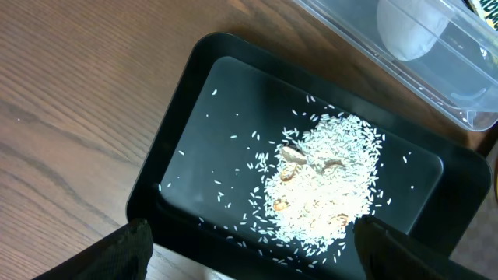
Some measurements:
[INFO] the black tray at 261,85 lateral position vs fingertips: right by 1.1 centimeters
[INFO] the black tray at 261,85 forward offset from the jaw tips along the approach axis: 16.9 centimeters
[INFO] wrist frame vert delta from the tool axis to the black tray at 261,85: up by 1.3 centimeters
